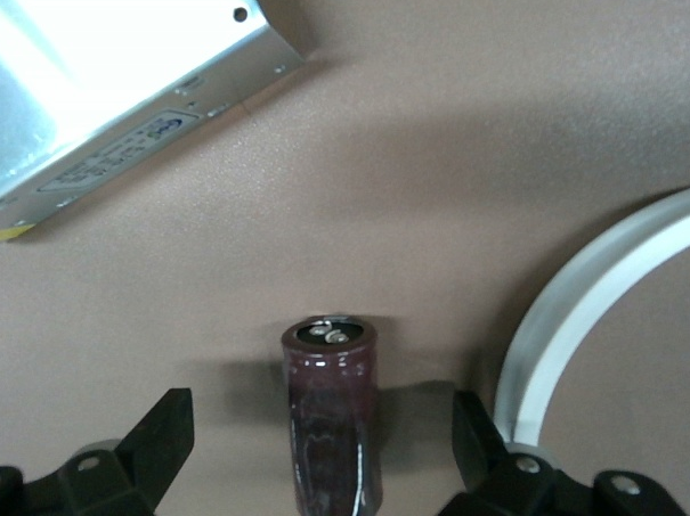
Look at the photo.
Estimate the distance from the fingertips to the electrolytic capacitor @ 330,365. In inches, please.
Answer: 1.7
In this image, is the metal box @ 107,63 less than 6.9 inches from the tips of the fingers?
Answer: Yes
